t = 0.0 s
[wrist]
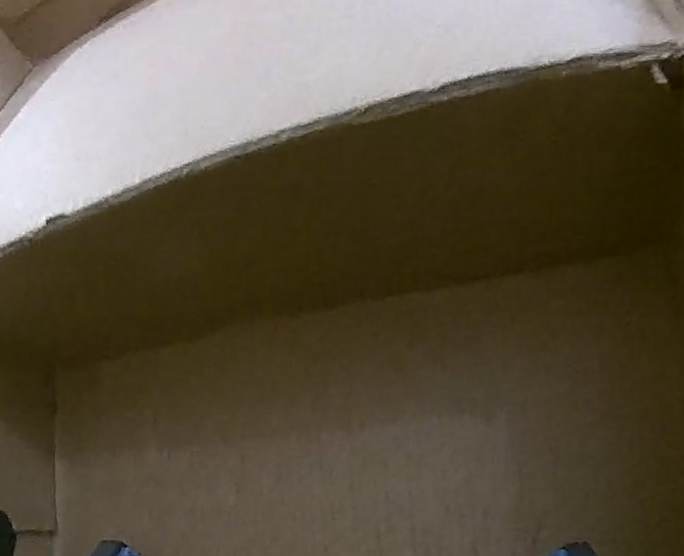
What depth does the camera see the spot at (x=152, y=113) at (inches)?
The depth is 6.8 inches.
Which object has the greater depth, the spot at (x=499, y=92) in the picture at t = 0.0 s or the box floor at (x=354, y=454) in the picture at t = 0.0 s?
The box floor at (x=354, y=454) in the picture at t = 0.0 s sits farther back.
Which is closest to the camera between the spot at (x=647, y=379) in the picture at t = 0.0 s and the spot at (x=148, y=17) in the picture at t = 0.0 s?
I'd say the spot at (x=647, y=379) in the picture at t = 0.0 s.
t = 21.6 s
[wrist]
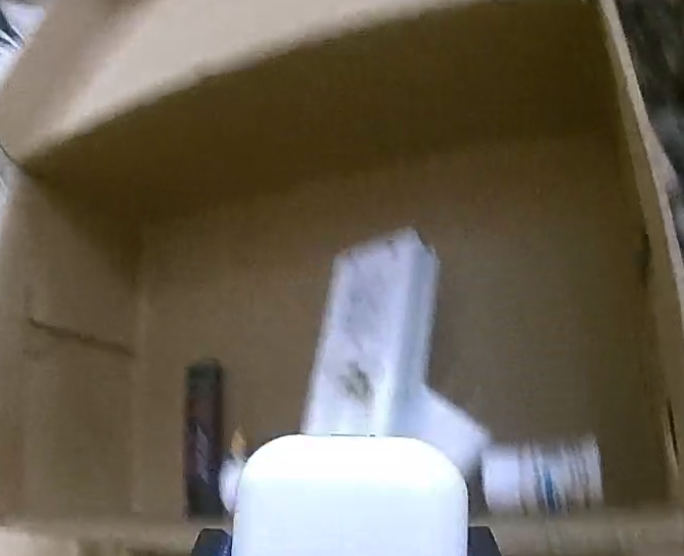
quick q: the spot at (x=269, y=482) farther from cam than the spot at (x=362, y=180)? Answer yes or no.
No.
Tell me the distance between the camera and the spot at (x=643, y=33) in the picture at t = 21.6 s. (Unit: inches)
10.5 inches from the camera.
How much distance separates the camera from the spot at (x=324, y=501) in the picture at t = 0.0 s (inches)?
Depth: 8.3 inches.
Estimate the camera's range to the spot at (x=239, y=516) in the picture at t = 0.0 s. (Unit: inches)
That's 8.8 inches.
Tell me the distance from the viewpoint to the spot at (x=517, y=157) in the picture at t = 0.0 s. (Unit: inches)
It's roughly 5.5 inches from the lens.
